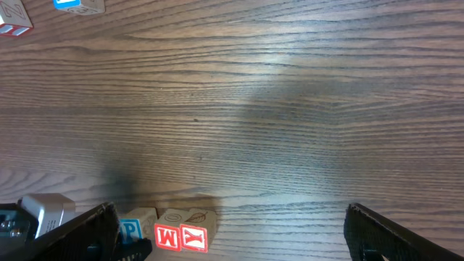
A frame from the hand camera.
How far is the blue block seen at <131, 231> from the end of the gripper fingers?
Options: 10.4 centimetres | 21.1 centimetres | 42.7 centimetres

21.1 centimetres

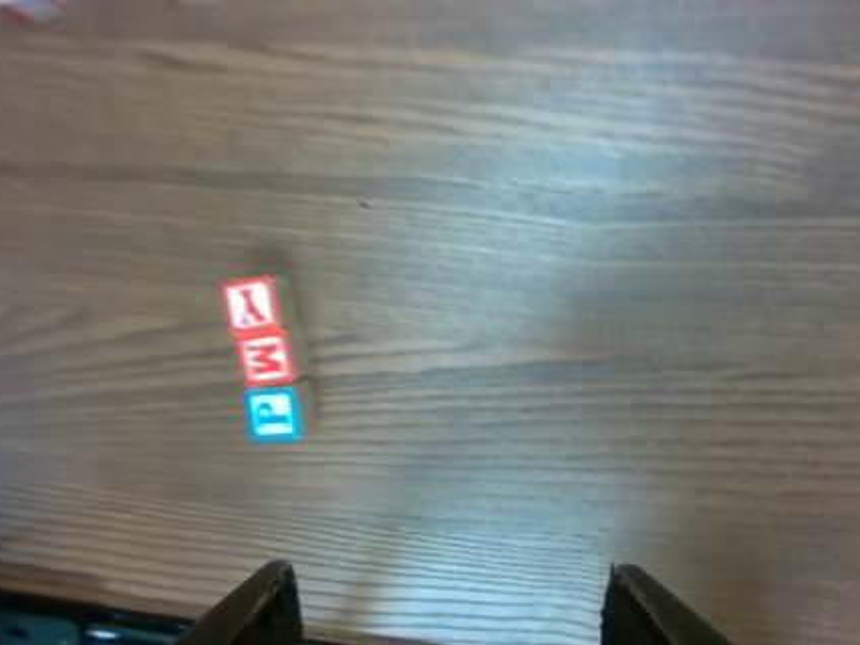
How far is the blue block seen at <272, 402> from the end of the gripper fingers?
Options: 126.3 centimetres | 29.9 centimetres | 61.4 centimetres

29.9 centimetres

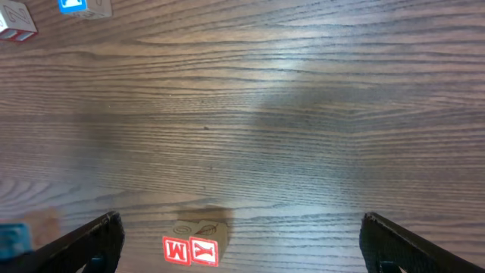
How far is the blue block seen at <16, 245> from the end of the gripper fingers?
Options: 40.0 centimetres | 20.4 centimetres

20.4 centimetres

